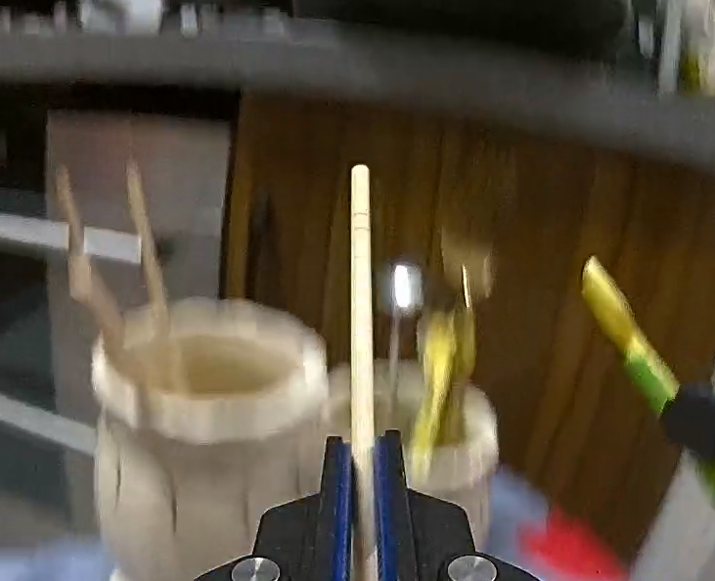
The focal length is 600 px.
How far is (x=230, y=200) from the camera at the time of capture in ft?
1.64

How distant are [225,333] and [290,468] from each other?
0.220ft

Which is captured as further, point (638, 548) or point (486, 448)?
point (638, 548)

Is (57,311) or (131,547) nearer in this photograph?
(131,547)

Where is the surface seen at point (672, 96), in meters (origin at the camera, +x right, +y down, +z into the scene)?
(0.227, -0.142, 0.379)

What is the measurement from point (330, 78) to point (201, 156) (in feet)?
0.45

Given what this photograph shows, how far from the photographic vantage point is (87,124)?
1.661ft

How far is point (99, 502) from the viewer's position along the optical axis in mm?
191

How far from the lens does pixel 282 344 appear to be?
23.0cm

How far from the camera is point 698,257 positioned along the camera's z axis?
0.43 m

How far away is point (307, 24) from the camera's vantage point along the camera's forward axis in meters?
0.43

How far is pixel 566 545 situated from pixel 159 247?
412 mm

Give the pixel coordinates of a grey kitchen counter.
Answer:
(269,62)

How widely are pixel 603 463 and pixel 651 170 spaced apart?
10.21 inches

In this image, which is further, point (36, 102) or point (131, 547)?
point (36, 102)

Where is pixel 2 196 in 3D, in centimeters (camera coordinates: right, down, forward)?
(-37.0, -10.0, 54.6)

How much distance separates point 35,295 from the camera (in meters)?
0.57

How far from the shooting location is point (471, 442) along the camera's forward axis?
9.44 inches

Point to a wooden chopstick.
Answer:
(362, 287)
